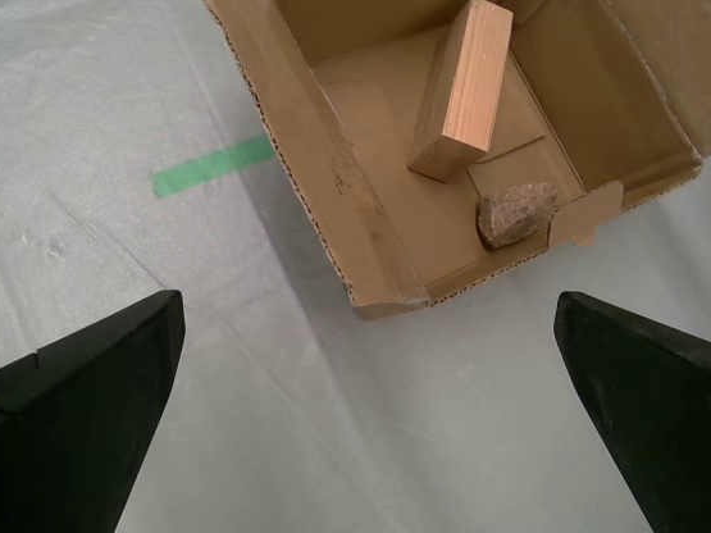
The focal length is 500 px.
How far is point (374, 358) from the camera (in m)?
0.362
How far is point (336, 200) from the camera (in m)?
0.228
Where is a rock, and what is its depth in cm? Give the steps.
Pixel: (511, 213)
Endpoints: (478, 226), (554, 201)
Apparent size = sqrt((554 - 478)^2 + (226 - 201)^2) = 80 px
True size ≈ 6.5 cm
Depth = focal length * true size / apparent size = 500 * 6.5 / 80 = 40.6 cm
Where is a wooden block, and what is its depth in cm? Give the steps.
Pixel: (457, 115)
Endpoints: (440, 179), (490, 3)
Apparent size = sqrt((490 - 440)^2 + (179 - 3)^2) = 183 px
True size ≈ 13.8 cm
Depth = focal length * true size / apparent size = 500 * 13.8 / 183 = 37.7 cm
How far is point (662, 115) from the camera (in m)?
0.350
